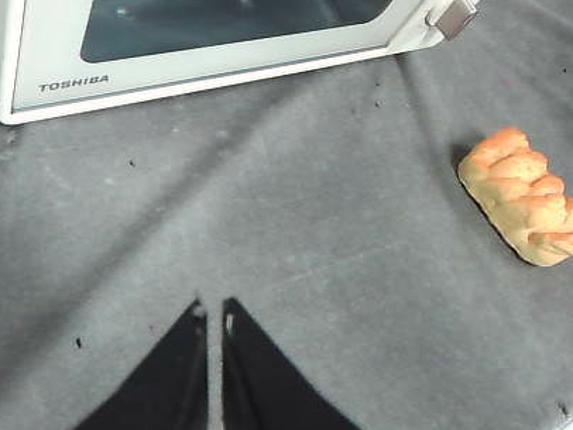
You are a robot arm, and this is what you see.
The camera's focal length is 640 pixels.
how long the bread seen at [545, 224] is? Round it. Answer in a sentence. The actual length of the bread seen at [545, 224] is close to 10 centimeters.
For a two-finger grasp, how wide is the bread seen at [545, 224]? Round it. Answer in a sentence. The bread seen at [545, 224] has a width of 6 centimeters.
